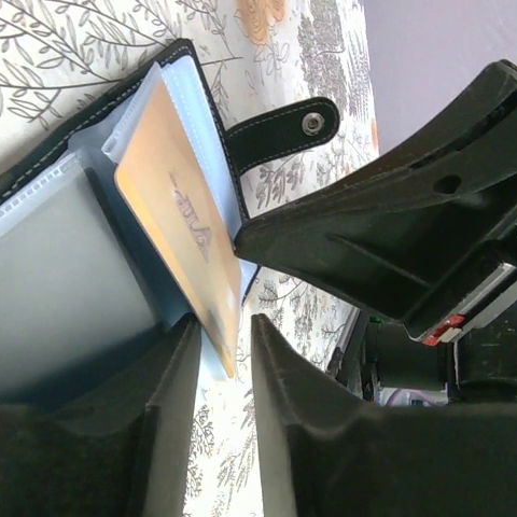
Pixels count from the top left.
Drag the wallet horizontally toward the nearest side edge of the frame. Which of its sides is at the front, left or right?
left
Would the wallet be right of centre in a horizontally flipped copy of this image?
yes
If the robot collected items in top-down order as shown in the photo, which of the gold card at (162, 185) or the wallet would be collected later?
the wallet
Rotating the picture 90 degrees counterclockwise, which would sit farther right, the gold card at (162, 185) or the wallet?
the wallet
